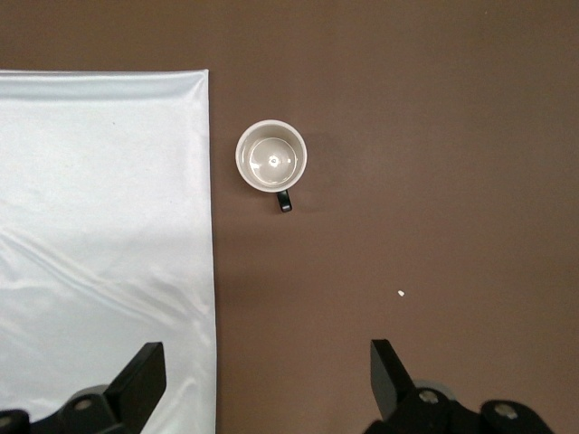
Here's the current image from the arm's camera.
**Depth to point [117, 21], please. I need it in millimetres.**
Roughly 545 mm.

**Range to point [557, 215], in millimetres?**
Roughly 567 mm.

**please estimate depth for point [560, 38]
I need it in millimetres.**
Roughly 549 mm.

**how far is it point [535, 373] to point [217, 272]
I need it in millimetres.**
Roughly 560 mm.

**From point [117, 21], how far is point [424, 157], in millimetres?**
Roughly 532 mm.

**Point [535, 373] is how far from the camera, in millimetres?**
Roughly 585 mm.

**Checking: how far is point [216, 127] from point [557, 215], in millimetres?**
Roughly 572 mm.

